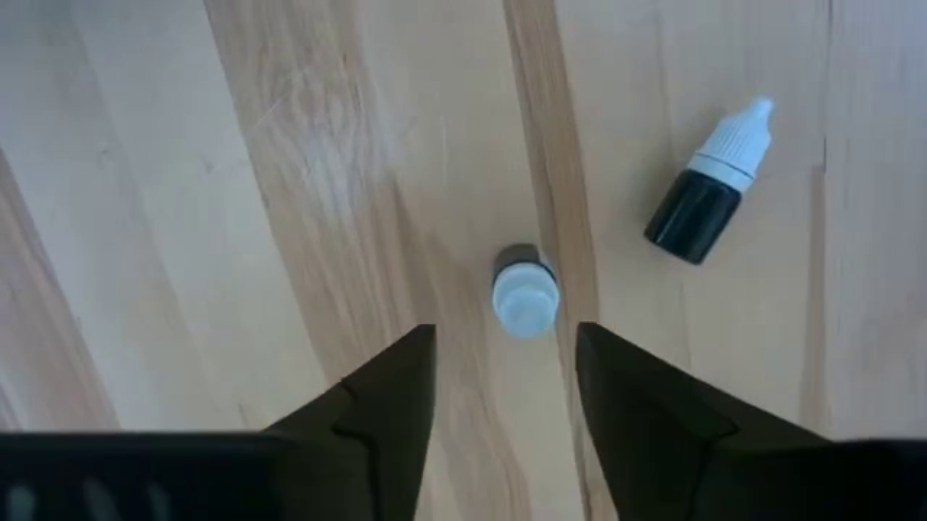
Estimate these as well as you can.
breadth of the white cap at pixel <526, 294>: 1.7 cm
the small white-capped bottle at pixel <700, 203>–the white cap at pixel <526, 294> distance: 5.8 cm
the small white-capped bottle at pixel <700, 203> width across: 1.7 cm
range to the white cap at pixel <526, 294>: 12.3 cm
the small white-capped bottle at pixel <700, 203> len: 5.0 cm
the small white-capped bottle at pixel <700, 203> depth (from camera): 13.3 cm
